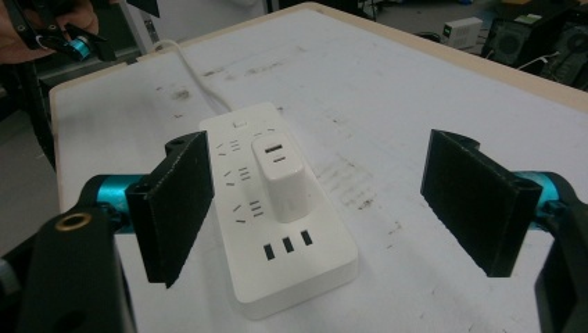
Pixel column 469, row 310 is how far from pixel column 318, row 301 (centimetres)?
9.9 centimetres.
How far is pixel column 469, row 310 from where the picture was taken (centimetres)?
19.6 centimetres.
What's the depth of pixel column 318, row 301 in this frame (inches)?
8.3 inches.
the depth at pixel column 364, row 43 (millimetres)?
502 millimetres.
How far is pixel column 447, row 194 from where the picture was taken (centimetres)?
10.1 centimetres.
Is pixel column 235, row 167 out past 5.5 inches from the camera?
Yes.
